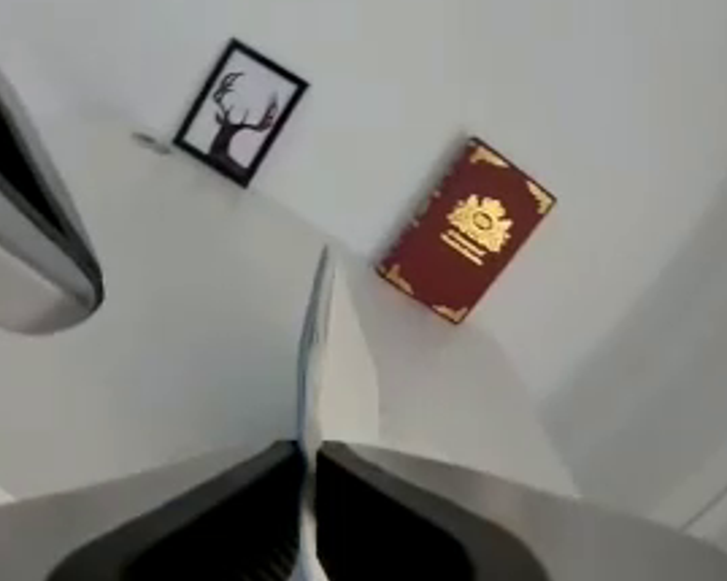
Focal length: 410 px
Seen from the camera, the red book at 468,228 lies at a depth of 66.0 centimetres.
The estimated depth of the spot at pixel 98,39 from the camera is 54.5 centimetres.
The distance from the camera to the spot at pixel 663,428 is 84.6 centimetres.
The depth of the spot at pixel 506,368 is 68.2 centimetres.
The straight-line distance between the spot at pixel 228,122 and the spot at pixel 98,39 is 29.5 centimetres.
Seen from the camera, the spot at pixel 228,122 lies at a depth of 61.2 centimetres.
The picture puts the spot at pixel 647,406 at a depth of 86.5 centimetres.
